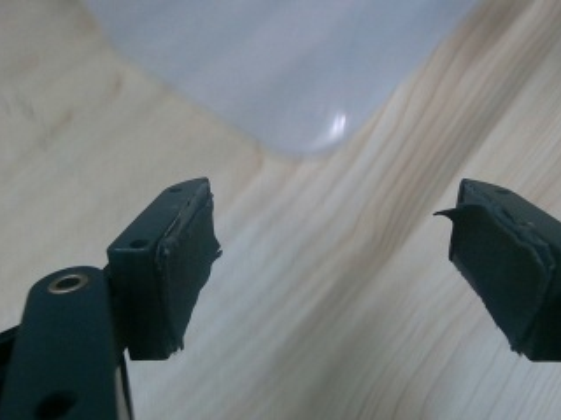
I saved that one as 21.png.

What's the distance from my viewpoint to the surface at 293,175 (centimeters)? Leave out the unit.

17.5

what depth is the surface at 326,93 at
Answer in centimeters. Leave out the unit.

19.8

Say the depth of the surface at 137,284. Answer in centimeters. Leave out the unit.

7.4

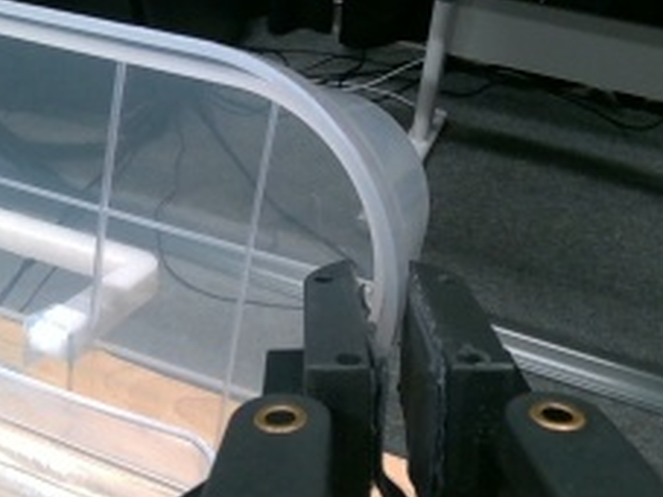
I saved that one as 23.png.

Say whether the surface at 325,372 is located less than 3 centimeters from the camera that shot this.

No.

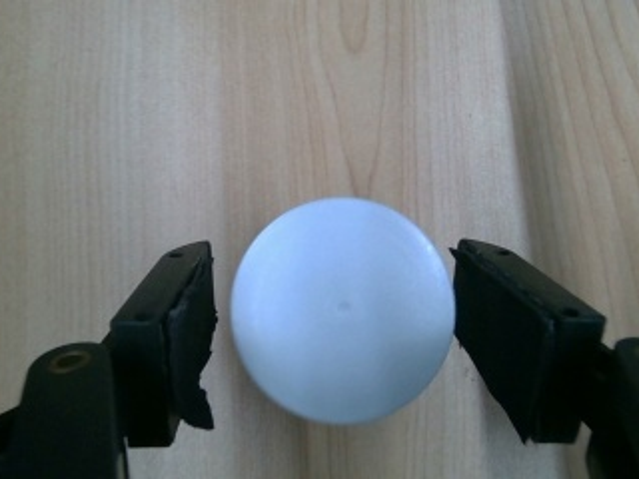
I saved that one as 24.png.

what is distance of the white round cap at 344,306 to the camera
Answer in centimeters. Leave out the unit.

7.7

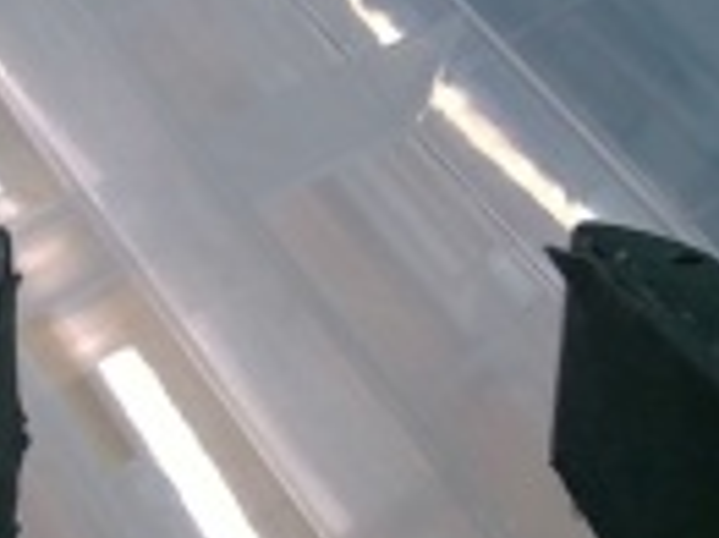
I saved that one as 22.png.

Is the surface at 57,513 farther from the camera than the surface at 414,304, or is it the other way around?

surface at 414,304

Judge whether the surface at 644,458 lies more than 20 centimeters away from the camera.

No.

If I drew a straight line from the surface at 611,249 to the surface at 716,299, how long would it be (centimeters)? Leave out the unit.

1.0

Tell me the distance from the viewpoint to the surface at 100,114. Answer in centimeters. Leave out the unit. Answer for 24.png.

13.3

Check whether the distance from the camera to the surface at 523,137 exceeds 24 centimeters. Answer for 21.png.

No.

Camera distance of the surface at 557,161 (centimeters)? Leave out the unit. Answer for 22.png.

36.6

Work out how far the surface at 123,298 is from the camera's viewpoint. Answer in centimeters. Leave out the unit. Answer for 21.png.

7.5

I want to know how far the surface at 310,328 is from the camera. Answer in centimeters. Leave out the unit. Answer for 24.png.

7.7

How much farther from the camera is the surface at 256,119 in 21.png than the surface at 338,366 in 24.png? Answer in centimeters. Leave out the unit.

11.8

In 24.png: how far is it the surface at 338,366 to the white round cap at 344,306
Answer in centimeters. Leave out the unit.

1.1

